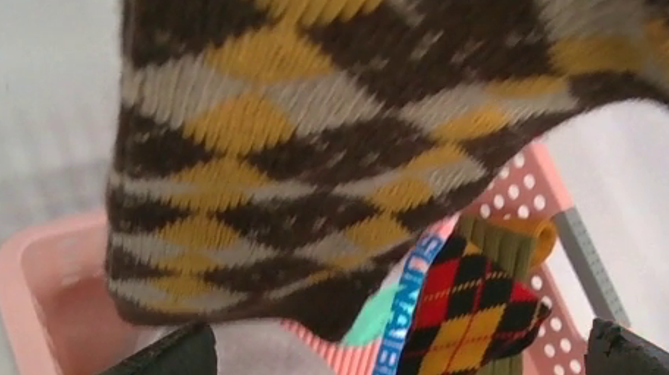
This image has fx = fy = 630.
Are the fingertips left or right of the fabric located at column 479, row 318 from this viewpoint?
left
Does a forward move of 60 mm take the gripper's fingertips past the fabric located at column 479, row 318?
nope
